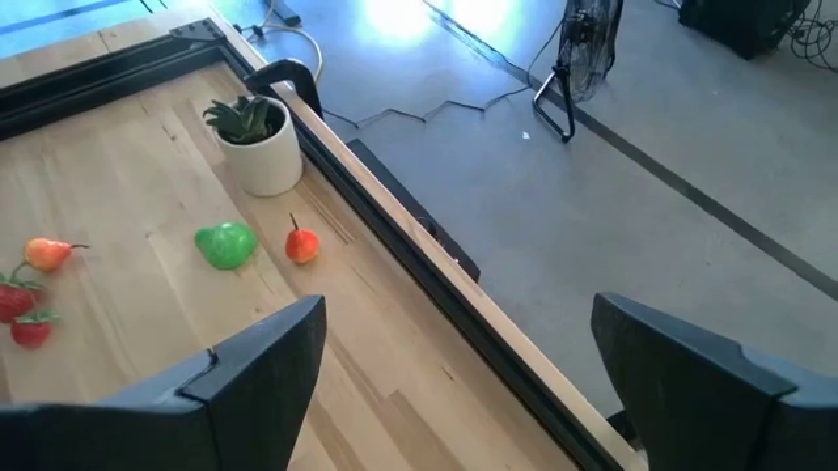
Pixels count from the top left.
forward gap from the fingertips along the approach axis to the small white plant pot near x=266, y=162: 32.4 centimeters.
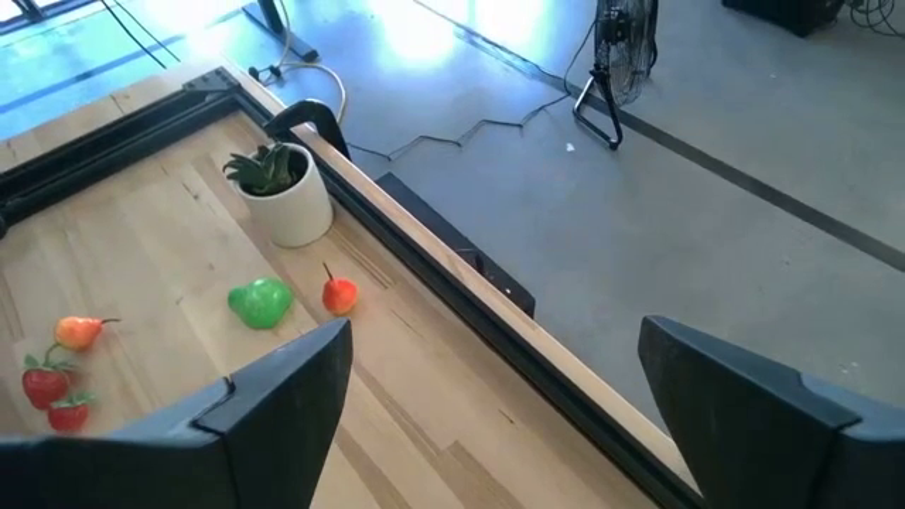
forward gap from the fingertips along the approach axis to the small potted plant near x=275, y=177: 32.7 centimeters.
